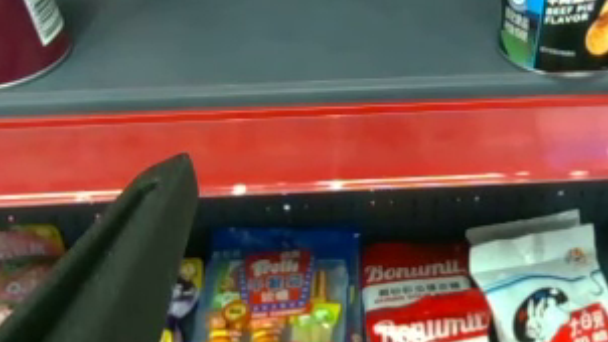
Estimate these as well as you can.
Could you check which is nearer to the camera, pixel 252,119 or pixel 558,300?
pixel 252,119
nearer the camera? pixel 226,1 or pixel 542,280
pixel 226,1
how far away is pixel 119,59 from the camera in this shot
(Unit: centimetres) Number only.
34.4
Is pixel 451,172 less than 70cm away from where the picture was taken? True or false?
true
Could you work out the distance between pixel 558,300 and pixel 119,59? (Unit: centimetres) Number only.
47.4
